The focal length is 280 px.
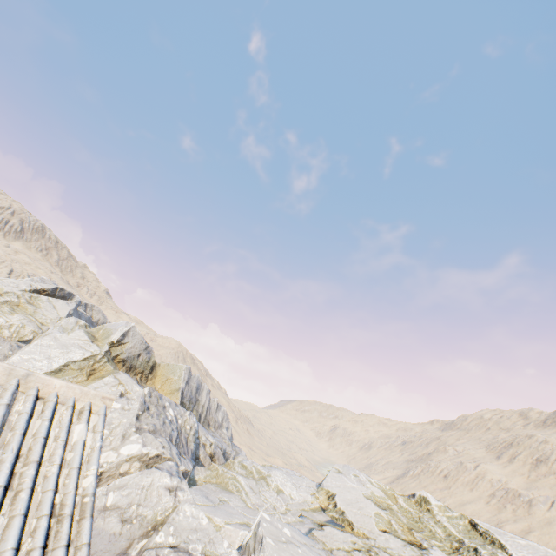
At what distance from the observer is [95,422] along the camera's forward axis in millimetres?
3066

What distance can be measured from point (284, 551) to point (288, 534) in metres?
1.22

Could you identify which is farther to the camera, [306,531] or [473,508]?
[473,508]

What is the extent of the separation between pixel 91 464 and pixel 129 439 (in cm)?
1209

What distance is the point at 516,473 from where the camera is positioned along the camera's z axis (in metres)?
58.0

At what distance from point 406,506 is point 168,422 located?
543 inches

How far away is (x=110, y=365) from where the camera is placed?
21.2 m

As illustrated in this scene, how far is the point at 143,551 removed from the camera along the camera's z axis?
27.2ft

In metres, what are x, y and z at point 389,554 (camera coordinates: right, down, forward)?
(4.46, 11.07, 11.12)

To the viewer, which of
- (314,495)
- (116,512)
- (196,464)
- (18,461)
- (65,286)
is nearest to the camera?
(18,461)

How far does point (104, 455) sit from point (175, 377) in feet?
44.7

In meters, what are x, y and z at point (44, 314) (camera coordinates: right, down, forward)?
(-21.67, 3.35, 25.83)

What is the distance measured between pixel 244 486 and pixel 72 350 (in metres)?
15.5

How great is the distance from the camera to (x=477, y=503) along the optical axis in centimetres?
4997

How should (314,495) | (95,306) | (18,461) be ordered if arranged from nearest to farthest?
(18,461)
(314,495)
(95,306)

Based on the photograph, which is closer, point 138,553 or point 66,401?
point 66,401

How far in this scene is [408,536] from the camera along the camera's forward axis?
1212 centimetres

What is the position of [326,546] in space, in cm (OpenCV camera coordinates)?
(200, 1112, 1154)

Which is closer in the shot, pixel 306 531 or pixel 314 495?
pixel 306 531

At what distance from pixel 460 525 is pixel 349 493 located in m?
5.21

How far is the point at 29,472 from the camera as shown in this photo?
231 centimetres

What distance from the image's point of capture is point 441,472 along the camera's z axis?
63.6 metres

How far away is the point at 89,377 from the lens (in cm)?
2016
